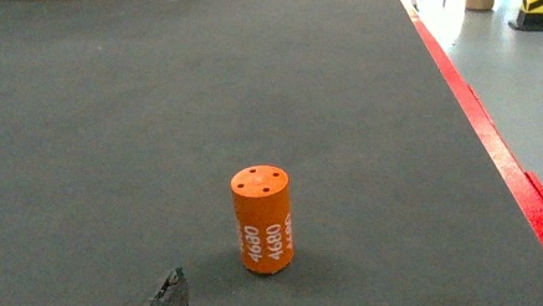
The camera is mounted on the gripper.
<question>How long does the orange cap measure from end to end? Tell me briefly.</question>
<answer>Looks like 88 mm.</answer>
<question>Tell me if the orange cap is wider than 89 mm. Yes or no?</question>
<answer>No</answer>
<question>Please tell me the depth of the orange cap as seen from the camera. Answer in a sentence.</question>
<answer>That's 367 mm.</answer>
